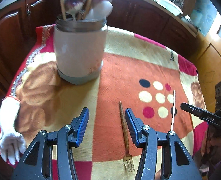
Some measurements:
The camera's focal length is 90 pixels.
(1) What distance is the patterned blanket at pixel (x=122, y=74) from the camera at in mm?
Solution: 228 mm
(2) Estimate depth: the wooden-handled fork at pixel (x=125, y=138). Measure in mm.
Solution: 151 mm
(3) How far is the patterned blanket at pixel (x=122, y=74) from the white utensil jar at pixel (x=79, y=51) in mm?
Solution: 133 mm
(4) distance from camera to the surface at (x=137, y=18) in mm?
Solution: 671 mm
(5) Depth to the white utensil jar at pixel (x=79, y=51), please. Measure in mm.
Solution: 120 mm
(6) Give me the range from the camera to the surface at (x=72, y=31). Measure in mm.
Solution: 92 mm
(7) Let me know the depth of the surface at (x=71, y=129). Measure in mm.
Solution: 74 mm
